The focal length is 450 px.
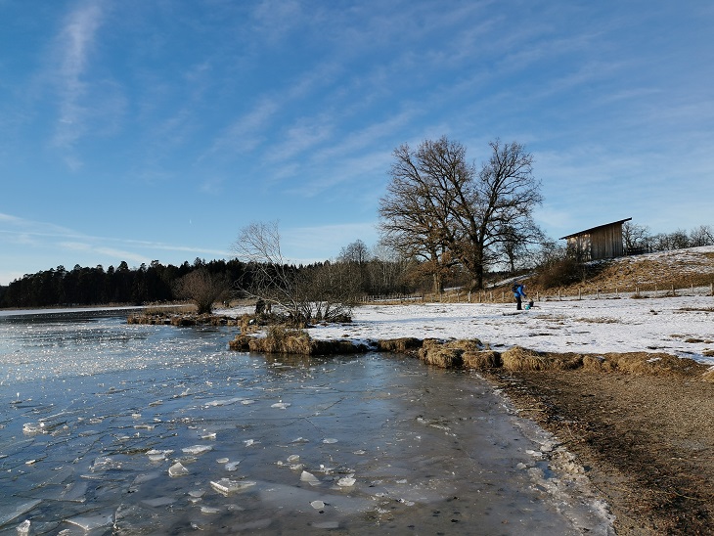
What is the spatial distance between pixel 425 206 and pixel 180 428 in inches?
1300

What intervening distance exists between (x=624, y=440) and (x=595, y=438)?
0.31 metres

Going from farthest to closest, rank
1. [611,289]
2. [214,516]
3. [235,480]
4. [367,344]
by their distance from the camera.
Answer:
[611,289] > [367,344] > [235,480] > [214,516]

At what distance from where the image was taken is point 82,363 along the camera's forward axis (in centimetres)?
1358

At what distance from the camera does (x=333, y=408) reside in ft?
25.2

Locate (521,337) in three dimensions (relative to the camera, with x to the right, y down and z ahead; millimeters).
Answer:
(4932, 2093, 13586)

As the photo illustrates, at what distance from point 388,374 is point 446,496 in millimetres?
6425

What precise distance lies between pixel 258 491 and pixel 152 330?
2591 centimetres

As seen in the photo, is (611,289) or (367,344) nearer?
(367,344)

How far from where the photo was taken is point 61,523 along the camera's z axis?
3.93 m

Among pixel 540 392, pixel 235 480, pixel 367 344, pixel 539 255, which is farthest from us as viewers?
pixel 539 255

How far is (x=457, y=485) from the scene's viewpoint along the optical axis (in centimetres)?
447

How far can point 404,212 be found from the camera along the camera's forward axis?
37812mm

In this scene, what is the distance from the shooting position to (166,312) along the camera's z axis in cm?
4584

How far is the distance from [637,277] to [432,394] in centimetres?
3230

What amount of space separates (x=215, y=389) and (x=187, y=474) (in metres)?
4.66

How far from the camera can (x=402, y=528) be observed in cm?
364

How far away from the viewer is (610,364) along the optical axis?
32.0 feet

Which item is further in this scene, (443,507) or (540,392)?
(540,392)

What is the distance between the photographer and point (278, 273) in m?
21.9

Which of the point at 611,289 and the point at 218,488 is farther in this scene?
the point at 611,289

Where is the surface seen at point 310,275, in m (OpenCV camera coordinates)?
(-2.44, 0.39, 23.84)

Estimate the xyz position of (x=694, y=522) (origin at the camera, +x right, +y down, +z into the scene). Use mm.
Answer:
(2595, 1956, 3486)
